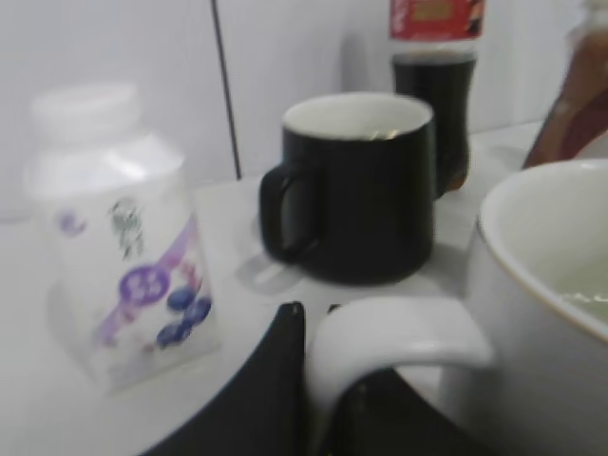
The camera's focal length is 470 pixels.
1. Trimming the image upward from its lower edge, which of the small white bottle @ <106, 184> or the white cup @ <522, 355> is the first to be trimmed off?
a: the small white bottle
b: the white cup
b
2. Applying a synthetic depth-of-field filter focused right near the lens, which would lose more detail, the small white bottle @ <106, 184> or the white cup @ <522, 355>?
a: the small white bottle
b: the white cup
a
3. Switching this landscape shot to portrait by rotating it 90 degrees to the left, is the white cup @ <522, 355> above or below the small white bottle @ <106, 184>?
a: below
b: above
b
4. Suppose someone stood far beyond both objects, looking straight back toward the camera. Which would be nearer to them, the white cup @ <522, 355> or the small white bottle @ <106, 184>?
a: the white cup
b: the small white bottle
b
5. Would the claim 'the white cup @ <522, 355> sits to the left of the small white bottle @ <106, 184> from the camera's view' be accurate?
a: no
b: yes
a
